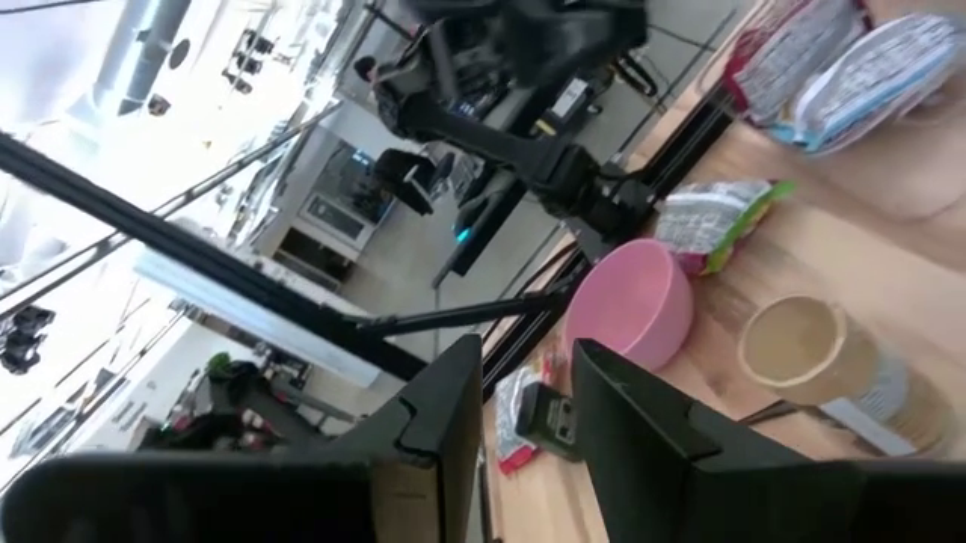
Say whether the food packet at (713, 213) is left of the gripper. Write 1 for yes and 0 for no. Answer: 0
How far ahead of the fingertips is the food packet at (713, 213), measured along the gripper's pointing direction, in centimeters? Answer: About 37.4 centimeters along the axis.
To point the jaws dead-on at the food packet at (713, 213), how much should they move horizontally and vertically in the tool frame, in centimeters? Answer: It's 21.4 centimeters to the right and 5.7 centimeters down in the gripper's frame.
